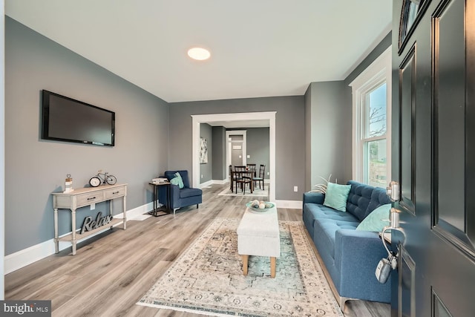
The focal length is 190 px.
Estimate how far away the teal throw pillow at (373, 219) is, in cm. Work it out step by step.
Endpoints: (357, 230), (390, 203)
Actual size ≈ 36.9 cm
Size in the image = √((390 - 357)² + (230 - 203)²) = 43 px
Distance = focal length × actual size / size in the image = 190 × 36.9 / 43 = 163.0 cm
